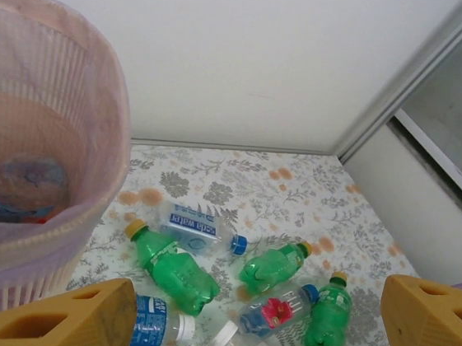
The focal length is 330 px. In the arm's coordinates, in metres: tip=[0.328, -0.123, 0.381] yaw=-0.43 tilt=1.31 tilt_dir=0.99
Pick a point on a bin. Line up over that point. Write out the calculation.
Bin: at (58, 139)
Where the gripper would land: below the picture
Offset right in the picture ≈ -0.133 m
Offset up in the picture ≈ 0.232 m
Picture right, in the arm's axes = (cos(yaw), sin(yaw)) = (cos(-0.43), sin(-0.43)) = (0.909, -0.417)
Picture up, in the arm's axes = (-sin(yaw), cos(yaw)) = (0.417, 0.909)
Move = offset right × picture right + offset up × picture up = -0.133 × (0.909, -0.417) + 0.232 × (0.417, 0.909) = (-0.024, 0.266) m
Target = tip + move = (0.328, -0.123) + (-0.024, 0.266) = (0.304, 0.143) m
Distance to move = √((-0.024)² + 0.266²) = 0.267 m
Lined up before moving (within 0.02 m)? 0.267 ≥ 0.02, so no
